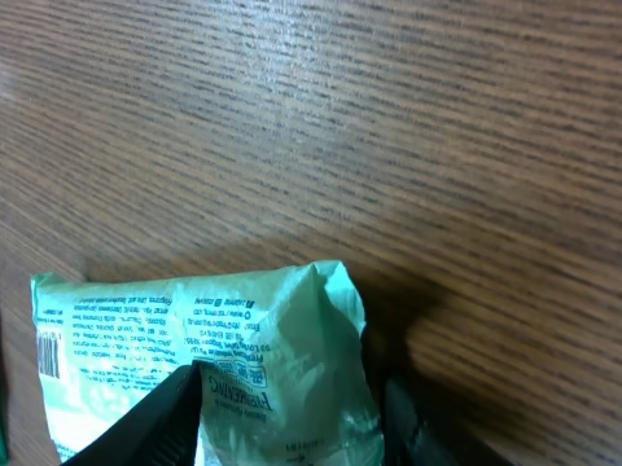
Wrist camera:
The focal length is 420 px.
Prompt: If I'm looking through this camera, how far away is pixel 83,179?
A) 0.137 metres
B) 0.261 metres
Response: A)

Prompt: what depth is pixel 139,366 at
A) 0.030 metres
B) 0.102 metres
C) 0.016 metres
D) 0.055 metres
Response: B)

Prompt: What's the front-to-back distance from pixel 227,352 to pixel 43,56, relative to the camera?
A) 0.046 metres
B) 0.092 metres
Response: A)

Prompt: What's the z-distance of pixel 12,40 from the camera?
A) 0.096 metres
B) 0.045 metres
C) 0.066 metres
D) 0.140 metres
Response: D)

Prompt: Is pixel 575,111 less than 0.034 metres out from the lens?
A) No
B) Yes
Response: A)

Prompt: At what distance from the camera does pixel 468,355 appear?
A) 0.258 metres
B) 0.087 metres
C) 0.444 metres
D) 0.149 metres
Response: B)

